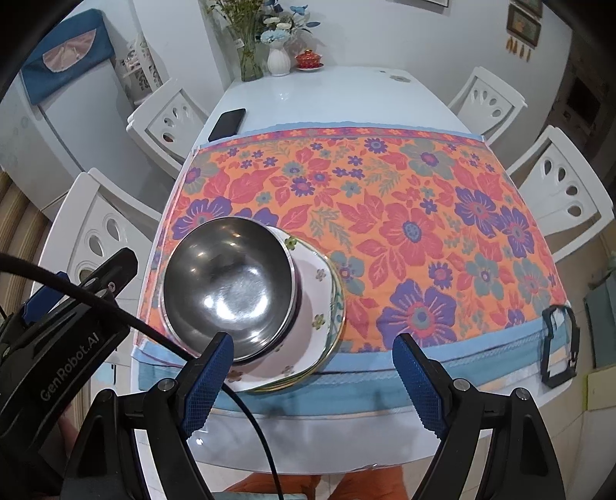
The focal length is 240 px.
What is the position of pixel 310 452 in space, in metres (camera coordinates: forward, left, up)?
(0.226, -0.001, -0.214)

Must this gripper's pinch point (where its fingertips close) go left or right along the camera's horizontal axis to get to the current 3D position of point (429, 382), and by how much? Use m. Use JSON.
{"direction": "right", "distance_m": 0.044}

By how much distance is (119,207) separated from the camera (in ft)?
1.268

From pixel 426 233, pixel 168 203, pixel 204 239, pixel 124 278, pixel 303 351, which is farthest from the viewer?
pixel 168 203

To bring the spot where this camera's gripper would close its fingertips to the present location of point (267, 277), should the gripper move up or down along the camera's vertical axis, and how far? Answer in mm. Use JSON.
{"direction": "up", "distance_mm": 33}

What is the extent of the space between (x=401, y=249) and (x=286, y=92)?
65.7 centimetres

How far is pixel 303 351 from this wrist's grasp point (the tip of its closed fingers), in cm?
10.9

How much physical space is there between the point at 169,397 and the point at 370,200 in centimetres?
36.5

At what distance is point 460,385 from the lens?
0.230ft

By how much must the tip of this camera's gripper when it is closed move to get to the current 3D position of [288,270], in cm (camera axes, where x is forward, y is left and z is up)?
(4.6, 1.7, 3.9)

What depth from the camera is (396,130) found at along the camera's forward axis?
0.453 metres

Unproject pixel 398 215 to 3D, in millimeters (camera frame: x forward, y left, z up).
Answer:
(343, -136, 89)

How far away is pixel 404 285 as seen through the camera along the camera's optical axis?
0.966ft

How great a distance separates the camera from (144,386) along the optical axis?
0.844ft

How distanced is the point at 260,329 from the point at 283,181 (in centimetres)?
28.7

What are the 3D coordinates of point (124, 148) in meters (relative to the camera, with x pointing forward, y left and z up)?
(0.752, 0.885, 0.598)

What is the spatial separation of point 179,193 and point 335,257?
1.098 feet

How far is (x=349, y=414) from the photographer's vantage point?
0.240 meters

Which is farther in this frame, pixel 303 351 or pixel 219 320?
pixel 303 351

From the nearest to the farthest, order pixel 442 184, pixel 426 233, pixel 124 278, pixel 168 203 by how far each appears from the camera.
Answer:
1. pixel 124 278
2. pixel 426 233
3. pixel 442 184
4. pixel 168 203

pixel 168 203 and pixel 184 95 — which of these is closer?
pixel 168 203

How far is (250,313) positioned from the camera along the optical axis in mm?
201

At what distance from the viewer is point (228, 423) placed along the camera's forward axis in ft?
0.800

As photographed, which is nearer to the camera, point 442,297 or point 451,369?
point 451,369

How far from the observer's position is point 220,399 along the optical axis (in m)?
0.250

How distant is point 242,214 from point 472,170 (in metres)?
0.474

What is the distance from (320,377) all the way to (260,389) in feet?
0.236
